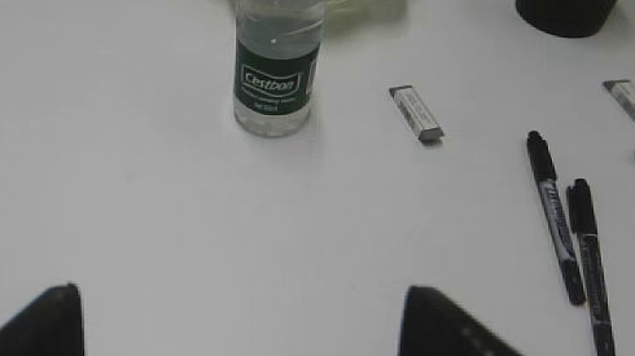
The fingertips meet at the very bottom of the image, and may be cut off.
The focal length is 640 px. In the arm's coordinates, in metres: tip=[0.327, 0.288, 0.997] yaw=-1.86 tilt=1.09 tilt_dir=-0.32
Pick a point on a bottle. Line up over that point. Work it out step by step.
Bottle: pixel (281, 8)
Going straight down, the gripper lands: below the image
Error right in the image ~ 0.038 m
Error up in the image ~ 0.285 m
Image right, in the arm's axes = (cos(yaw), sin(yaw)) = (cos(-1.86), sin(-1.86)) = (-0.285, -0.958)
Image up, in the arm's axes = (-sin(yaw), cos(yaw)) = (0.958, -0.285)
Move = error right * image right + error up * image up = 0.038 * (-0.285, -0.958) + 0.285 * (0.958, -0.285) = (0.262, -0.118) m
Target = tip + move = (0.327, 0.288) + (0.262, -0.118) = (0.589, 0.170) m
Distance to move = sqrt(0.262**2 + (-0.118)**2) = 0.287 m
Lined up to begin with (within 0.02 m)? 0.287 >= 0.02, so no
